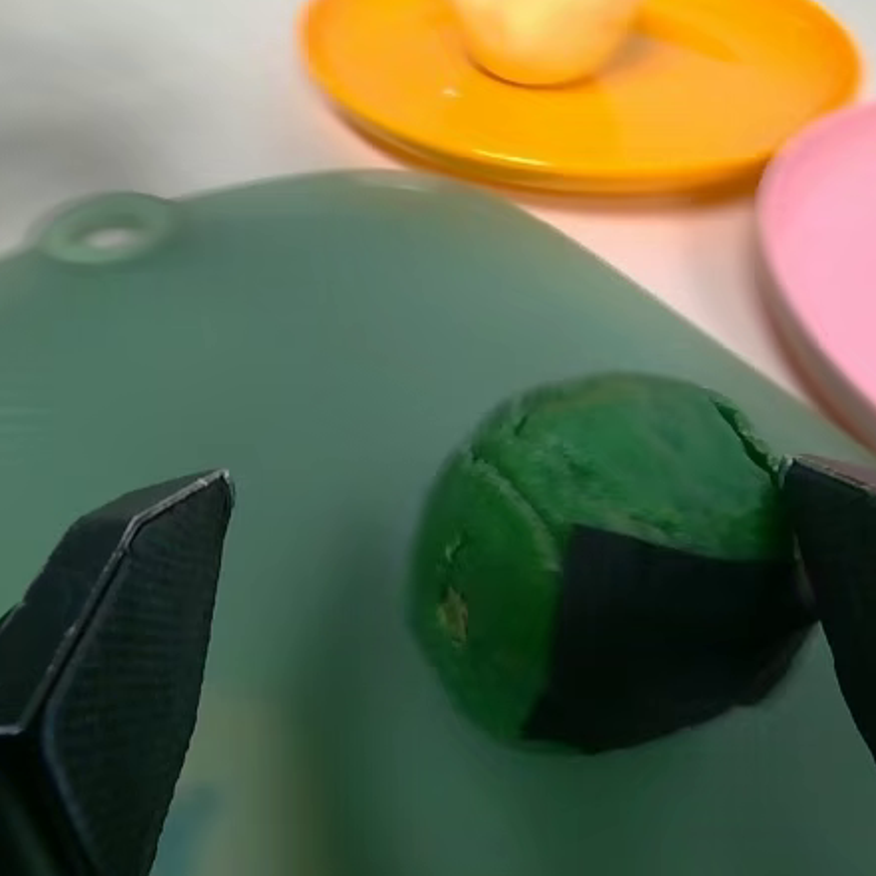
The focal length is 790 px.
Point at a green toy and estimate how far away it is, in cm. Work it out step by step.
Pixel: (650, 458)
Edges: (413, 599), (788, 526)
Apparent size = sqrt((788 - 413)^2 + (599 - 526)^2) = 382 px
Real size ≈ 5.0 cm
Distance from the camera = focal length * real size / apparent size = 790 * 5.0 / 382 = 10.3 cm
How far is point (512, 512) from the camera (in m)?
0.098
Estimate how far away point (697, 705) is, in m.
0.102
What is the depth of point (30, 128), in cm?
26.7
